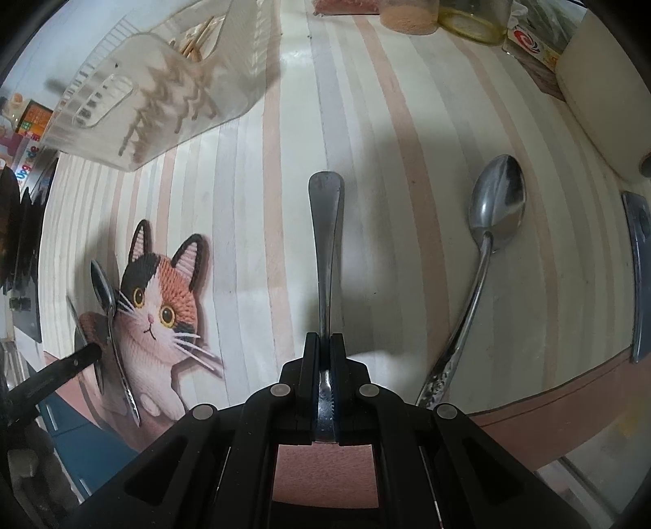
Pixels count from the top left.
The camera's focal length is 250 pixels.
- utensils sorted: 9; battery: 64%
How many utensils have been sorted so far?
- So far, 9 utensils have been sorted.
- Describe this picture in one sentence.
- A black gripper reaches over a table where spoons and other utensils lie, with a cat picture on the left and a clear plastic container at the upper left.
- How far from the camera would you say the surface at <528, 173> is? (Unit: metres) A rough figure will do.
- 0.11m
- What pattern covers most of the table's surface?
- Pale stripes
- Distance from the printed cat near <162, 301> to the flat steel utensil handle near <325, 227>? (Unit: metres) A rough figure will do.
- 0.13m
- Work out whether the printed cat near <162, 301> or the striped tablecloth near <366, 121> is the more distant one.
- the printed cat
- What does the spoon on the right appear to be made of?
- Shiny metal
